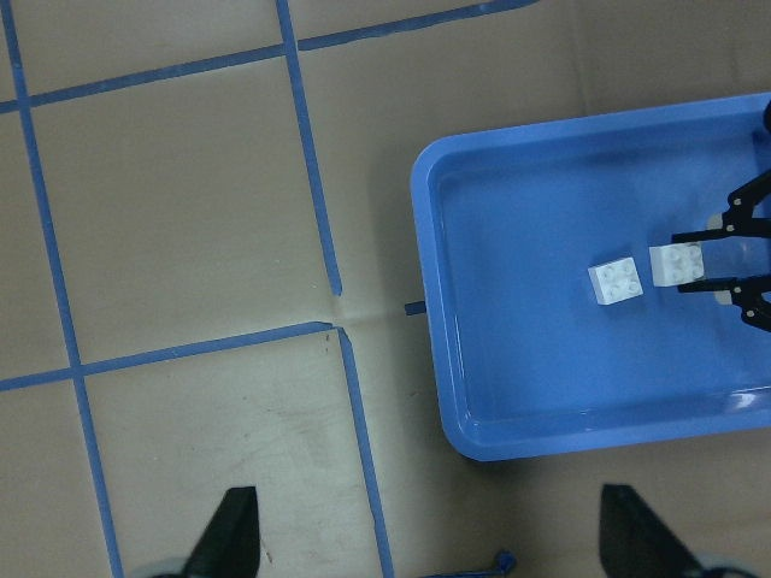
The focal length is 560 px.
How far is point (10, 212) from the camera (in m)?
0.494
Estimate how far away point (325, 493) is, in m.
0.493
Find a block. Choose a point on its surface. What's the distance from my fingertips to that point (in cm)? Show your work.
Where the fingertips would meet: at (431, 491), depth ≈ 16.0 cm
Block: at (614, 279), depth ≈ 45.7 cm
Ahead = object depth − fingertip depth = 45.7 − 16.0 = 29.7 cm
Right of the fingertips ≈ 17.3 cm
Down from the fingertips ≈ -6.7 cm
Distance = √(ahead² + right² + down²) = √(29.7² + 17.3² + (-6.7)²) = 35.0 cm
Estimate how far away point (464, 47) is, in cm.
47.6
